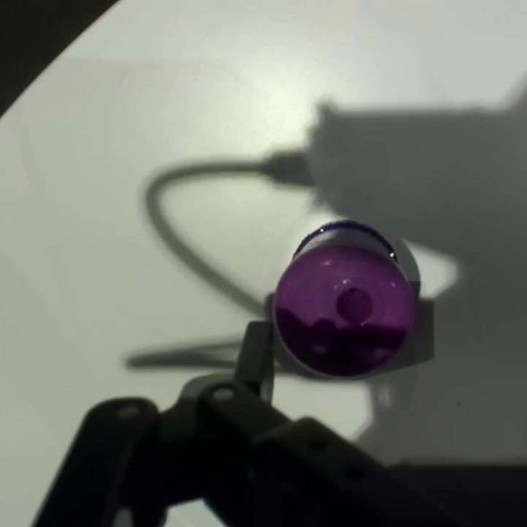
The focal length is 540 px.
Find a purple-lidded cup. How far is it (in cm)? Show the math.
Pixel: (342, 295)
Endpoints: (289, 265), (404, 341)
Apparent size = √((404 - 289)² + (341 - 265)²) = 138 px
True size ≈ 4.3 cm
Distance from the camera = focal length · true size / apparent size = 540 · 4.3 / 138 = 16.8 cm
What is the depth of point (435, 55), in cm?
20.4
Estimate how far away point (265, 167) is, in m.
0.22
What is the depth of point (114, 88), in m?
0.21
